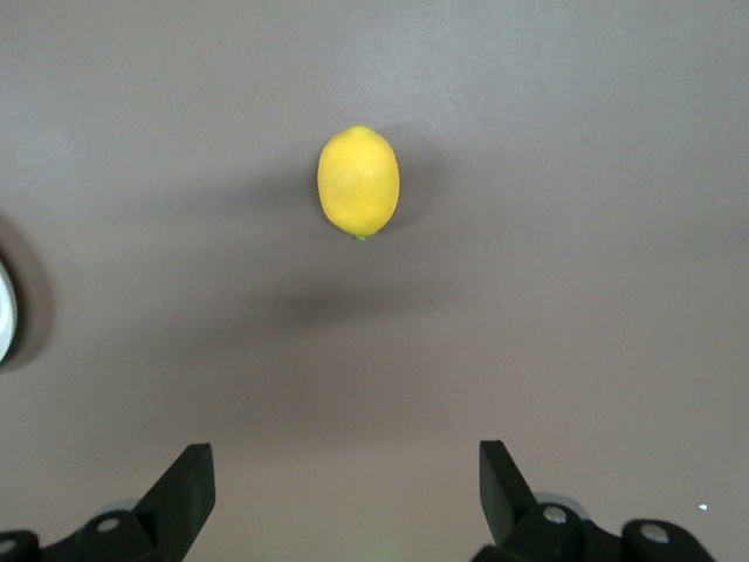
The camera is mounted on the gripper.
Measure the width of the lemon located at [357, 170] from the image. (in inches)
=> Around 2.5 inches.
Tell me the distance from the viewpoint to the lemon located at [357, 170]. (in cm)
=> Around 34.2 centimeters.
